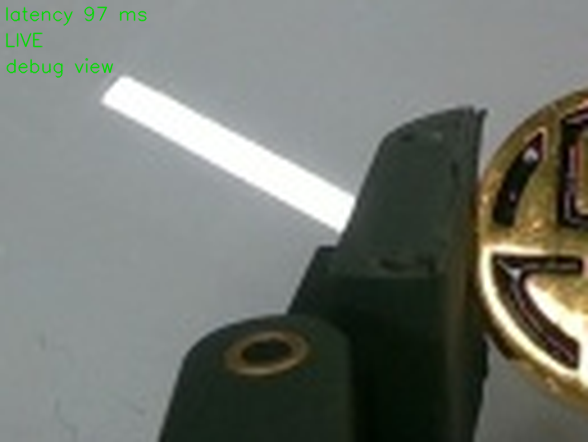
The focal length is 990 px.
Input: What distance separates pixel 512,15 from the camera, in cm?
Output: That's 14.6 cm.
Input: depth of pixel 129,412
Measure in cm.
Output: I'd estimate 13.7 cm.
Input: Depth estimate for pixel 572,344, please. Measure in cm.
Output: It's roughly 8.3 cm from the lens.
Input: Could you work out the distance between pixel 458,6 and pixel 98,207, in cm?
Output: I'd say 5.9 cm.
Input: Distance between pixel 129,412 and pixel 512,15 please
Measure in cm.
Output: My estimate is 7.6 cm.
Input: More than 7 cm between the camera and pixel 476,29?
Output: Yes
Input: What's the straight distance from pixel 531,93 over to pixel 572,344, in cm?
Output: Close to 6.5 cm.
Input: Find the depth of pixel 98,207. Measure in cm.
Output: Estimated at 15.0 cm.
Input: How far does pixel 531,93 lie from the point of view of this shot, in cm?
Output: The depth is 14.0 cm.
